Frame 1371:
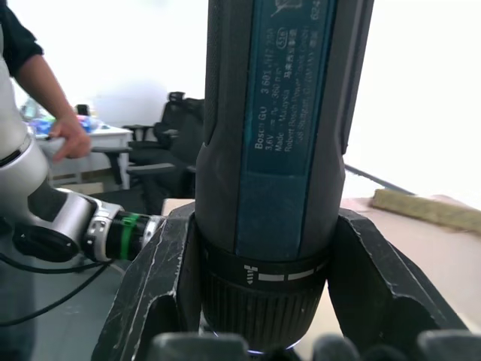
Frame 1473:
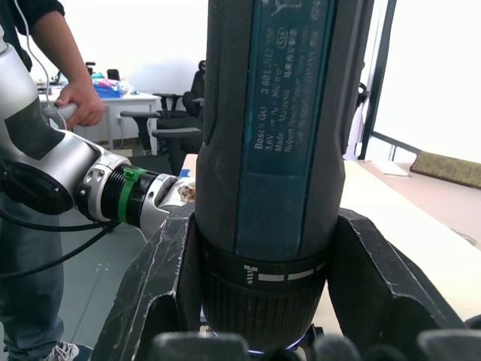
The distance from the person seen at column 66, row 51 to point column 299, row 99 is 78.9 centimetres.
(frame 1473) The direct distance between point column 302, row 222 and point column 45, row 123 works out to 28.3 centimetres.
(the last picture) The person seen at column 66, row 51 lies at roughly 66.9 centimetres from the camera.
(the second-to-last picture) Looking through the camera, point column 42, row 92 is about 73.4 centimetres away.
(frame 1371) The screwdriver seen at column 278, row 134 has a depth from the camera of 6.1 centimetres.
